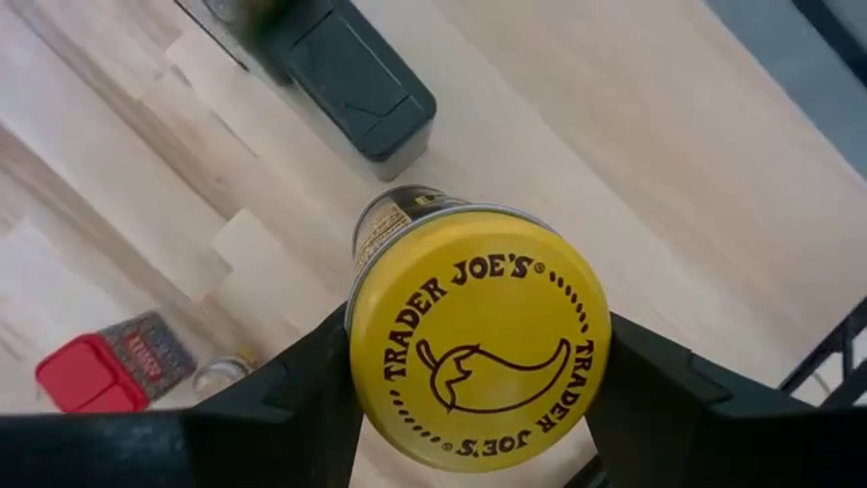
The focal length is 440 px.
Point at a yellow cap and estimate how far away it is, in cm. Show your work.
Pixel: (480, 323)
Endpoints: (352, 372), (605, 308)
Size in the image = √((605 − 352)² + (372 − 308)²) = 261 px
Physical size ≈ 4.7 cm
Distance = focal length × physical size ÷ size in the image = 440 × 4.7 ÷ 261 = 7.9 cm
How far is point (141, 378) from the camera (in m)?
0.306
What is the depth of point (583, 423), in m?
0.395
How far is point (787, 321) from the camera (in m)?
0.244
